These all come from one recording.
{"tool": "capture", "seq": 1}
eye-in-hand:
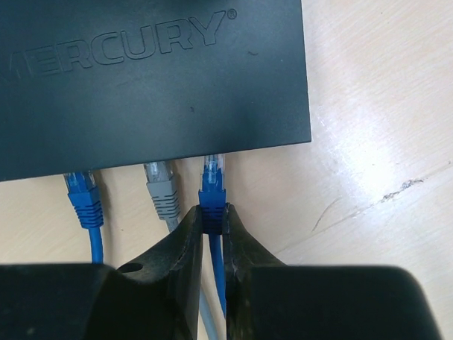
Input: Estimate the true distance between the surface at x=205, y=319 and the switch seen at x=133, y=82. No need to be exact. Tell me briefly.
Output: I'd say 15 cm.
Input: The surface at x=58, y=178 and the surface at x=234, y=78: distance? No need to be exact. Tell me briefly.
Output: Best guess: 12 cm.
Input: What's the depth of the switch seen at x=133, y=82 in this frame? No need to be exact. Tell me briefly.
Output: Somewhere near 13 cm.
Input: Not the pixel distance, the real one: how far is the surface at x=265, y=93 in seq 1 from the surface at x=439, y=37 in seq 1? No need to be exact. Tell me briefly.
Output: Roughly 8 cm.
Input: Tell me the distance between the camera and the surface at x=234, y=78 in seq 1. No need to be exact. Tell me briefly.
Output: Close to 12 cm.
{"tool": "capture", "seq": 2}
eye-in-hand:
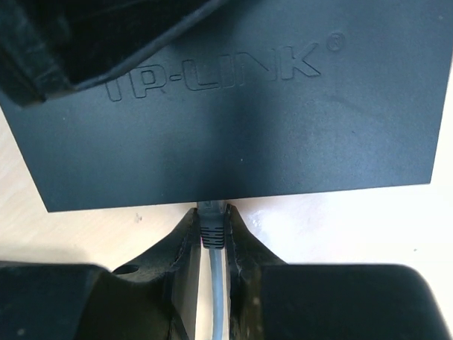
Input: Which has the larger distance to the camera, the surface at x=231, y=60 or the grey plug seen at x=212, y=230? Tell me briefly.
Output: The more distant is the grey plug seen at x=212, y=230.
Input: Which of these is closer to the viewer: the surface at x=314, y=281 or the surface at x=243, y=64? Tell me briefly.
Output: The nearer one is the surface at x=314, y=281.
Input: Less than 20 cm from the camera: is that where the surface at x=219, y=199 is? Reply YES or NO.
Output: YES.
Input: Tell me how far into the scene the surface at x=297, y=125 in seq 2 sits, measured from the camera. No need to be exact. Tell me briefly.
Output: Approximately 10 cm.
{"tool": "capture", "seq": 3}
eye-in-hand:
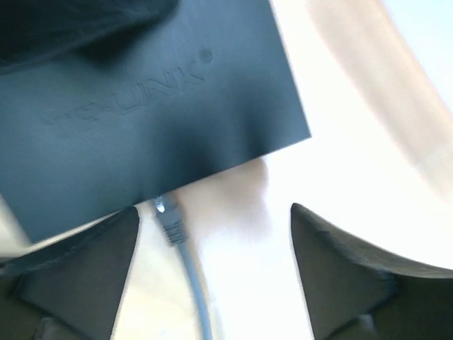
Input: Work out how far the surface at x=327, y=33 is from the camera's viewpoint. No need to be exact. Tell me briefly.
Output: Maybe 16 cm.
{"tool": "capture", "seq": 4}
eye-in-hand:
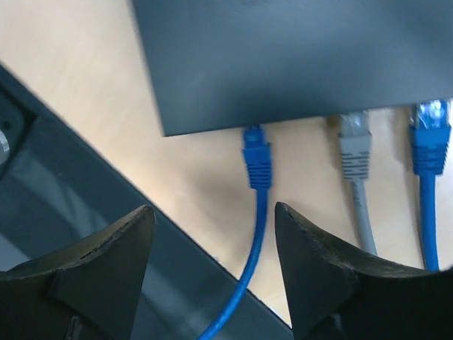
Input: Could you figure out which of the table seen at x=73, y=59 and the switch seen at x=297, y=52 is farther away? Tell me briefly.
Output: The table is further.
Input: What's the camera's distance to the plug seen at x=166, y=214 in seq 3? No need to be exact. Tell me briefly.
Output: 17 cm or so.
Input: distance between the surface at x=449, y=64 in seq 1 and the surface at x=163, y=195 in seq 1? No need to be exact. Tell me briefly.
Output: Approximately 15 cm.
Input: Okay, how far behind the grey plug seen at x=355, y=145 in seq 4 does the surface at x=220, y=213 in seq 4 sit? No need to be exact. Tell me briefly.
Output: by 5 cm
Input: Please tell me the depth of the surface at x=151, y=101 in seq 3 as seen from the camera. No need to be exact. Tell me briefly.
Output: Its depth is about 13 cm.
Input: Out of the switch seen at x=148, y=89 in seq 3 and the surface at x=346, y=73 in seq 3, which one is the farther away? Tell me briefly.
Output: The surface at x=346, y=73 in seq 3, by depth.
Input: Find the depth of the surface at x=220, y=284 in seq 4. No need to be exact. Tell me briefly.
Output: I'd estimate 20 cm.
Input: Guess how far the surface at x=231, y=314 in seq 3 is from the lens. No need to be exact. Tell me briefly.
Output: I'd estimate 20 cm.
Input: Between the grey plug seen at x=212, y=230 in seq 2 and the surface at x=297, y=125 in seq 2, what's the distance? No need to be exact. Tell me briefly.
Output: It's about 6 cm.
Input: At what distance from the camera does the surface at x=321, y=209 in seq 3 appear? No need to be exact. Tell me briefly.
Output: The surface at x=321, y=209 in seq 3 sits about 19 cm away.
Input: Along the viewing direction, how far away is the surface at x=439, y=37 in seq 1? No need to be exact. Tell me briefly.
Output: Estimated at 13 cm.
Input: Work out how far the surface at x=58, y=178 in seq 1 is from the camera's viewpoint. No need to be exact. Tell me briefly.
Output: It's about 17 cm away.
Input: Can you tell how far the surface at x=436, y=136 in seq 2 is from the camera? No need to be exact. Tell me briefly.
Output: The depth is 10 cm.
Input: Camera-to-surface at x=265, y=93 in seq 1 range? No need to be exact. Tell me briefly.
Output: 12 cm from the camera.
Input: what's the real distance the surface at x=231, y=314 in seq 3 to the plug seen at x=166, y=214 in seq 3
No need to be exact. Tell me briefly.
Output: approx 9 cm
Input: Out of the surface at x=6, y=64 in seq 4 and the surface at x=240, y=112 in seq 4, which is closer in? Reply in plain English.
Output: The surface at x=240, y=112 in seq 4, by the look of it.
